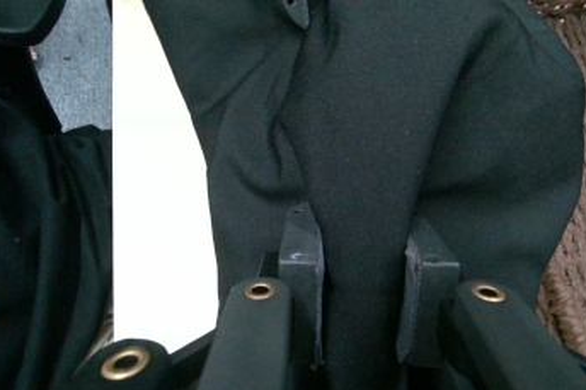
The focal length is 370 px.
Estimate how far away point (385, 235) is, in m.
0.079
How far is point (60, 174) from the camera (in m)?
0.359
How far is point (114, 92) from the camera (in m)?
0.326
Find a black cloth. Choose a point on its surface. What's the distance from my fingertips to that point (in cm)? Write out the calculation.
Where the fingertips would meet: at (343, 225), depth: about 11.2 cm
Black cloth: at (389, 114), depth: about 8.0 cm
Ahead = object depth - fingertip depth = 8.0 - 11.2 = -3.2 cm
Right of the fingertips: about 0.7 cm
Down from the fingertips: about -2.6 cm
Straight-line distance = sqrt(ahead^2 + right^2 + down^2) = sqrt((-3.2)^2 + 0.7^2 + (-2.6)^2) = 4.2 cm
